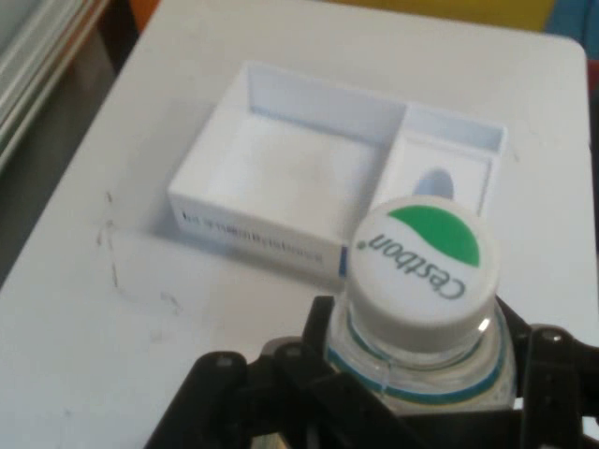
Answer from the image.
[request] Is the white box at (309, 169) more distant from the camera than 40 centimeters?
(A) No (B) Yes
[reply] B
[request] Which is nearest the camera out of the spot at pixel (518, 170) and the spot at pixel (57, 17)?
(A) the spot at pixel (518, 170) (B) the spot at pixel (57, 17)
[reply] A
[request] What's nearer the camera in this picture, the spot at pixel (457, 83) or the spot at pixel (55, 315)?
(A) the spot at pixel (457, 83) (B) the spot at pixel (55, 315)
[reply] B
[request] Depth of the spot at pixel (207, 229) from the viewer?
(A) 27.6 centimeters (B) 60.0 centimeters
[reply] B
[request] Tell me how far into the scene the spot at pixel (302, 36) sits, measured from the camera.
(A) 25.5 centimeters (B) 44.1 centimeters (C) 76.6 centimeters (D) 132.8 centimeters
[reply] C
